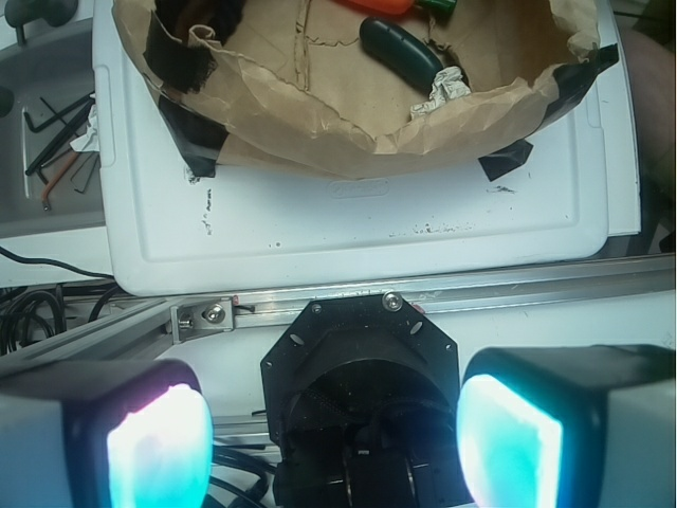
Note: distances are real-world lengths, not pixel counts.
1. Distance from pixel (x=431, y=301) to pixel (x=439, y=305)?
0.7 cm
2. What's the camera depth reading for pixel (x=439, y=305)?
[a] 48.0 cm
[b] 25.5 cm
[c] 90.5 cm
[b] 25.5 cm
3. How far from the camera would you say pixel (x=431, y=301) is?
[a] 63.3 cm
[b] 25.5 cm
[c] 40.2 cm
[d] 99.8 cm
[b] 25.5 cm
